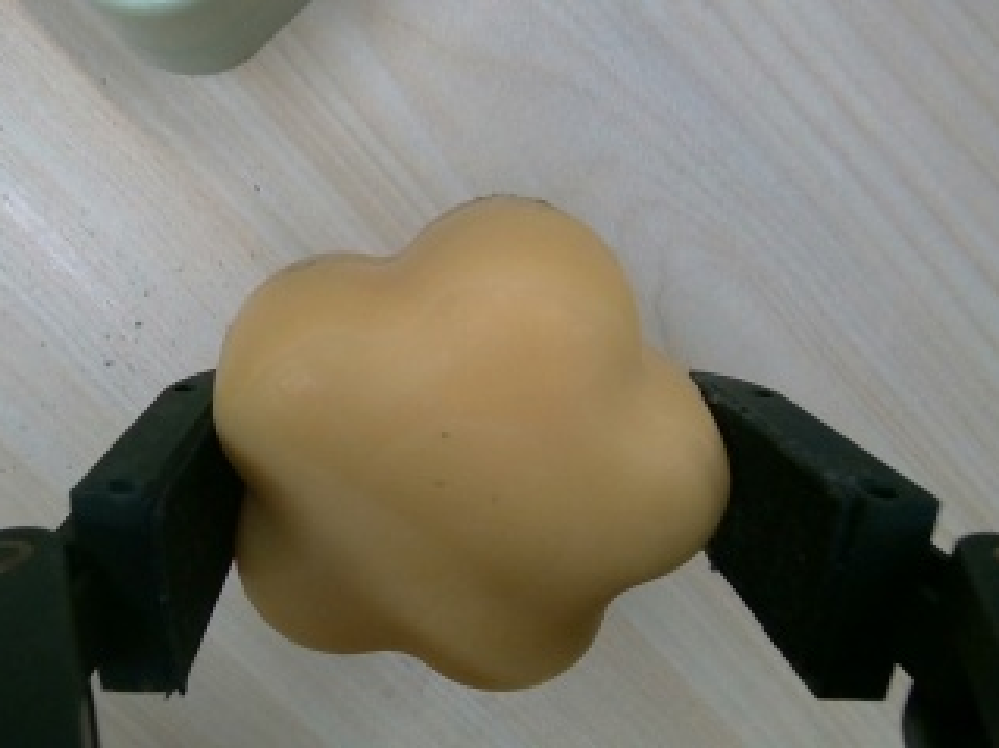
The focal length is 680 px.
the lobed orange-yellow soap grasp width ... 6 centimetres
